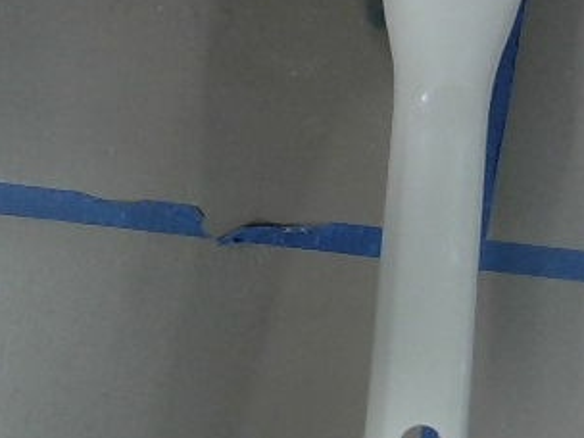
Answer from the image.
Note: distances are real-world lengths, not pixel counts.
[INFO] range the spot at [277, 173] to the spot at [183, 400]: 8 cm.
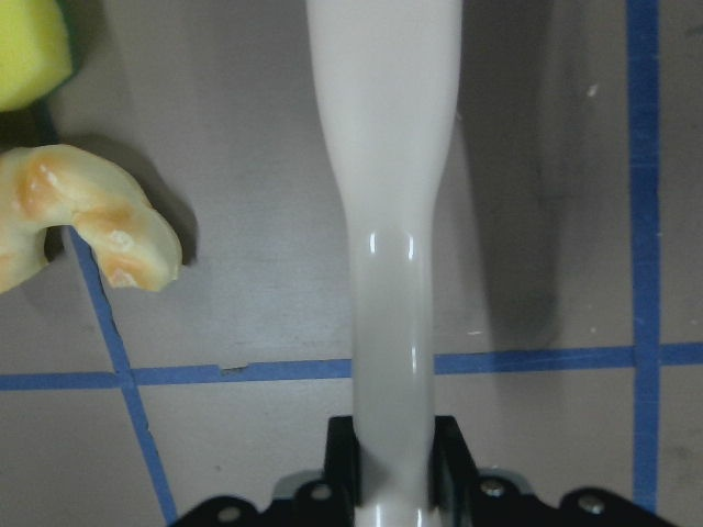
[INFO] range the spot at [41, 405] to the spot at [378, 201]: 25 cm.
